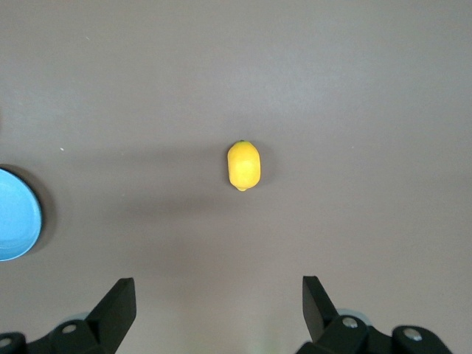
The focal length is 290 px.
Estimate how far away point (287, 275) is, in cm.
59.9
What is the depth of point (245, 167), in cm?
49.4
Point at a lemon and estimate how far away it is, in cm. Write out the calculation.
Location: (244, 165)
Edge pixels: (242, 141), (246, 190)
Size in the image = √((246 - 242)² + (190 - 141)²) = 49 px
Physical size ≈ 8.8 cm
Distance = focal length · physical size / size in the image = 290 · 8.8 / 49 = 52.1 cm
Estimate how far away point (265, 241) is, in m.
0.582
